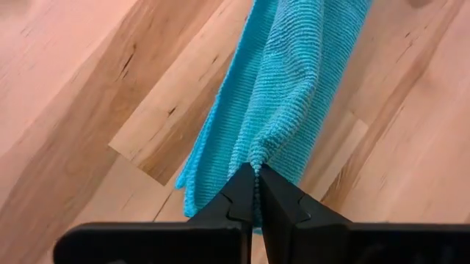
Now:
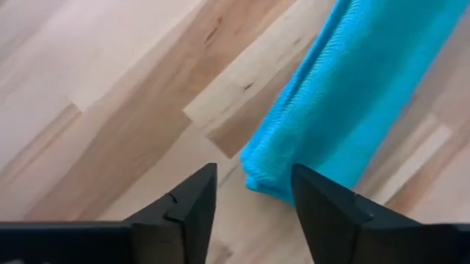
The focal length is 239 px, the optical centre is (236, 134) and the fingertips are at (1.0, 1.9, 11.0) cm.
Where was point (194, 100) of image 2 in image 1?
[119, 132]
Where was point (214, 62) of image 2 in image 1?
[135, 90]
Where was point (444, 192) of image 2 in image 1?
[370, 180]
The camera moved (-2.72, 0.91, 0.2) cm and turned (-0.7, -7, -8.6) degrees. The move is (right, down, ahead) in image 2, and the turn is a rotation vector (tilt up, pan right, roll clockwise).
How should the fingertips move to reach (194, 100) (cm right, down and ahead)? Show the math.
Same point in image 1: (119, 132)
Lens distortion: small
Without the rotation = (119, 132) rotated by (0.7, 7, 8.6) degrees = (155, 115)
Disparity in x = 155 − 194 = -39 px
Pixels from centre = 155 − 236 = -81 px
Depth = (focal length × move right − pixels from centre × move ahead) / disparity = (239 × (-2.72) − (-81) × 0.2) / (-39) = (-650.08 − (-16.2)) / (-39) = -633.88 / (-39) = 16.3 cm
Right of the camera = (x − centre x) × depth / focal length = (194 − 236) × 16.3 / 239 = -2.9 cm
Down from the camera = (y − centre y) × depth / focal length = (100 − 134) × 16.3 / 239 = -2.3 cm
From the fingertips = (right, down, depth) − fingertips = (-2.9, -2.3, 16.3) − (1.0, 1.9, 11.0) = (-3.9, -4.2, 5.3) cm
Would closing now pinch that exact spot? no
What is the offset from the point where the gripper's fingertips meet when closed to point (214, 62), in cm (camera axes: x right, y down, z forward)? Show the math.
Same point in image 1: (135, 90)
Lens distortion: small
Without the rotation = (135, 90) rotated by (0.7, 7, 8.6) degrees = (175, 77)
Disparity in x = 175 − 214 = -39 px
Pixels from centre = 175 − 236 = -61 px
Depth = (focal length × move right − pixels from centre × move ahead) / disparity = (239 × (-2.72) − (-61) × 0.2) / (-39) = (-650.08 − (-12.2)) / (-39) = -637.88 / (-39) = 16.4 cm
Right of the camera = (x − centre x) × depth / focal length = (214 − 236) × 16.4 / 239 = -1.5 cm
Down from the camera = (y − centre y) × depth / focal length = (62 − 134) × 16.4 / 239 = -4.9 cm
From the fingertips = (right, down, depth) − fingertips = (-1.5, -4.9, 16.4) − (1.0, 1.9, 11.0) = (-2.5, -6.8, 5.4) cm
Would closing now pinch that exact spot? no
